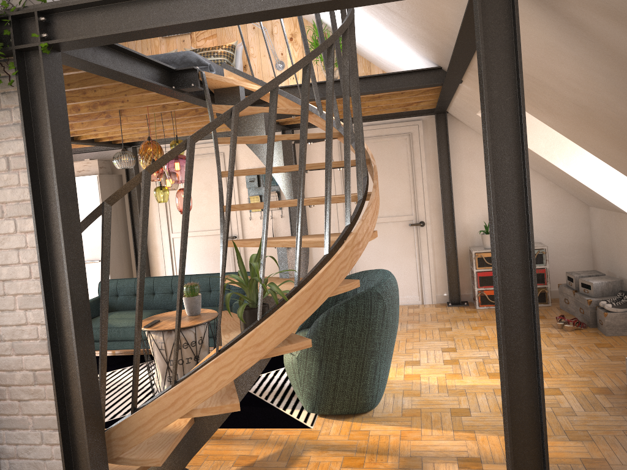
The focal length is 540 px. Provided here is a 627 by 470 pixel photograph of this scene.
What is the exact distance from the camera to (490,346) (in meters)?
5.05

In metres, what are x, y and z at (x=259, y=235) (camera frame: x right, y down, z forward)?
(-0.71, 0.32, 7.21)

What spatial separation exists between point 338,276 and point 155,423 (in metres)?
1.13

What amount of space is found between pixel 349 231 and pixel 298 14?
1261 mm

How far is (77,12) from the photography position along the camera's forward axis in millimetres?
2303

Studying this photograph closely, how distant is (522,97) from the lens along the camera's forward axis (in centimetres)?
195

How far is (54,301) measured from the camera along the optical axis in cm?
243

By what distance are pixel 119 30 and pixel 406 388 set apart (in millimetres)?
3301

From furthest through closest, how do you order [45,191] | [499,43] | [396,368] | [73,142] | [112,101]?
1. [73,142]
2. [396,368]
3. [112,101]
4. [45,191]
5. [499,43]

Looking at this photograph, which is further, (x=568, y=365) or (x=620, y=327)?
(x=620, y=327)

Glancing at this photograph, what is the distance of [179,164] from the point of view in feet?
15.1

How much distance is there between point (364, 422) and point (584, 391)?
5.28 ft

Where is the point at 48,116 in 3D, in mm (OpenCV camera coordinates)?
(-1125, -405, 2304)

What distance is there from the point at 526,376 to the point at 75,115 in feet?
13.9

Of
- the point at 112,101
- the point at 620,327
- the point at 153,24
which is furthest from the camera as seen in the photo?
the point at 620,327

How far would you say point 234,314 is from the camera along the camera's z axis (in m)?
3.43

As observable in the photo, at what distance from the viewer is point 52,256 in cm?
241

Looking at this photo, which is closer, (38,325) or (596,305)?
(38,325)

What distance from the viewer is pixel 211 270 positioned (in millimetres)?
7360

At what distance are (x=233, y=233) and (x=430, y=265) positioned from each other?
2.60 metres

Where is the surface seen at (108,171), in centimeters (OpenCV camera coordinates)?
(-276, -55, 731)

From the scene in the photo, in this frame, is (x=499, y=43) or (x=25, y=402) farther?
(x=25, y=402)

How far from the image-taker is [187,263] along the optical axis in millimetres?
7419
